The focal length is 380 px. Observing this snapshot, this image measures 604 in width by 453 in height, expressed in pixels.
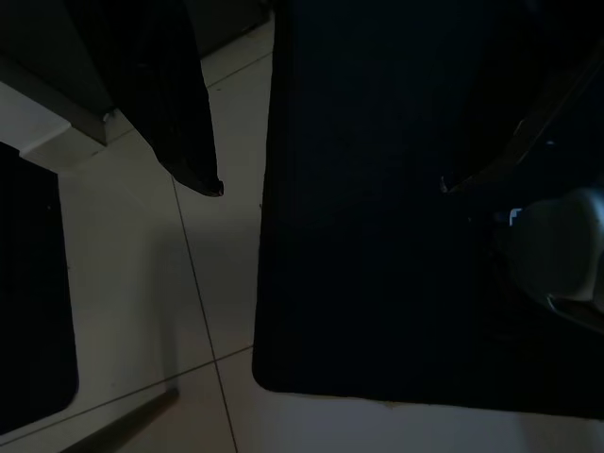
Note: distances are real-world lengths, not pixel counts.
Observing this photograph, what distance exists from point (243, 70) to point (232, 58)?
0.155 feet

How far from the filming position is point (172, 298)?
0.81 m

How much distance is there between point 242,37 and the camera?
3.041 ft

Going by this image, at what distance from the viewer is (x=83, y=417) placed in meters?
0.80

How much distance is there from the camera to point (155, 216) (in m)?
0.88

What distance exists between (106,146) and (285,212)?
1.917 ft

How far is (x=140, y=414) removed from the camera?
0.65m

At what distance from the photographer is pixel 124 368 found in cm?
80.1

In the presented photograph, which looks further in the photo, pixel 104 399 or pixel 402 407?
pixel 104 399

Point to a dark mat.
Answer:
[378, 282]

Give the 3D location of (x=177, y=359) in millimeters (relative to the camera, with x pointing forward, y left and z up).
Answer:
(766, 255, -261)

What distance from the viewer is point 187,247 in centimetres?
82.9

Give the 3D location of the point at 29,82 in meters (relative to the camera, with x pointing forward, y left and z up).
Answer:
(0.813, 0.596, 0.327)

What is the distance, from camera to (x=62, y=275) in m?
0.94

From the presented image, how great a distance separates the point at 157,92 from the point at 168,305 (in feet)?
2.64

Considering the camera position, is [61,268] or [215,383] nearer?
[215,383]

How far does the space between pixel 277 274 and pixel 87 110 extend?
0.64m

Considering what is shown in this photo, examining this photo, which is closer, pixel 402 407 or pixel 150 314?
pixel 402 407
